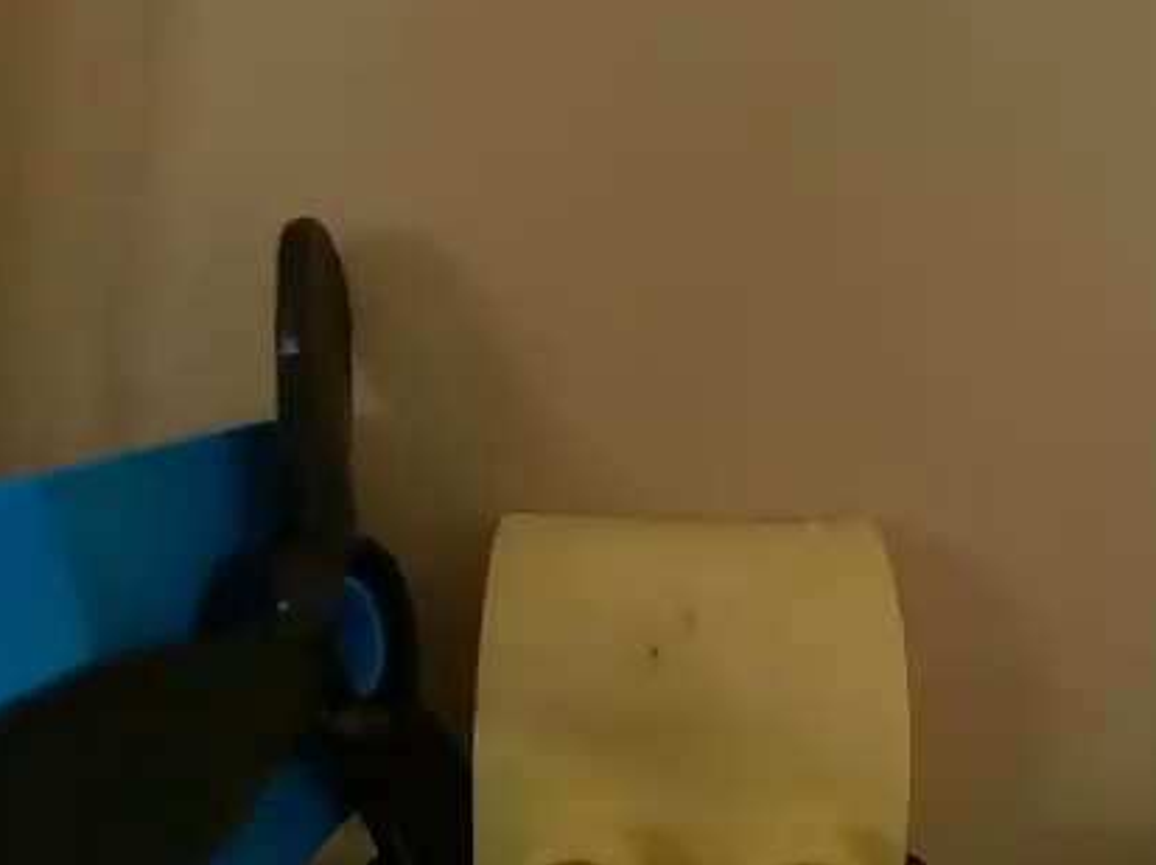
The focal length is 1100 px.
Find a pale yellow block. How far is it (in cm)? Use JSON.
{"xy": [698, 748], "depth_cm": 7.9}
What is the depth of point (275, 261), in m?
0.09
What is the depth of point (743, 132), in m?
0.09
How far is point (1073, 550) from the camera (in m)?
0.10
